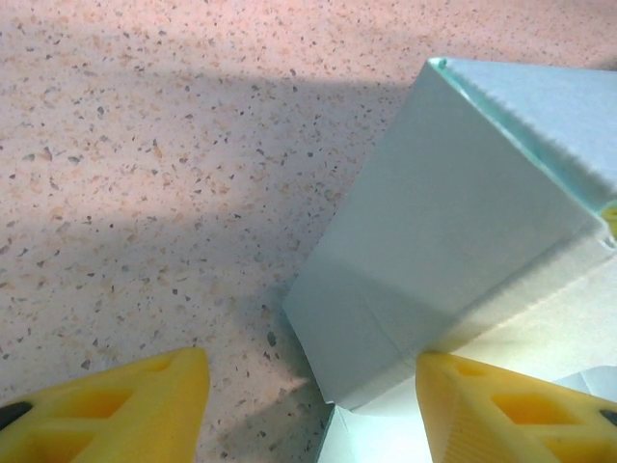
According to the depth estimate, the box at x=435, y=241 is 7.9 cm from the camera.
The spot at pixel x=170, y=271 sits 14.5 cm from the camera.
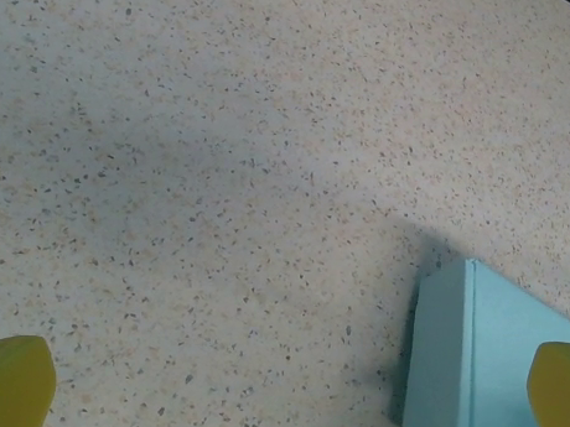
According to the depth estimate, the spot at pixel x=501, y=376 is 24.3 cm from the camera.
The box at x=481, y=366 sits 24.1 cm from the camera.
